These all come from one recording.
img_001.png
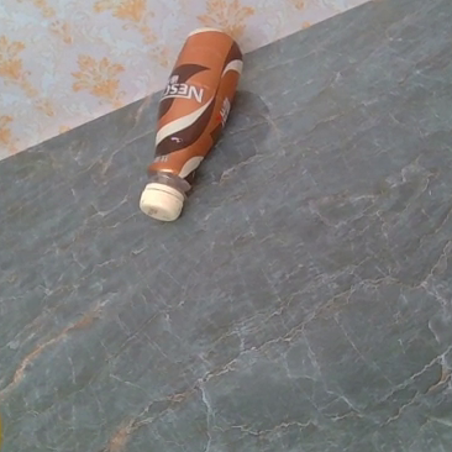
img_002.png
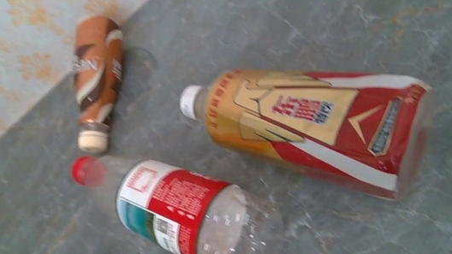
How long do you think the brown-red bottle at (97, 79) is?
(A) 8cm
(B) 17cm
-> B
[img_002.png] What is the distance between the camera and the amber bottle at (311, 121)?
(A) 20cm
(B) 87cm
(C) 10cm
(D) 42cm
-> A
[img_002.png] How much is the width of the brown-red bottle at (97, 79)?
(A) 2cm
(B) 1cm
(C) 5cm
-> C
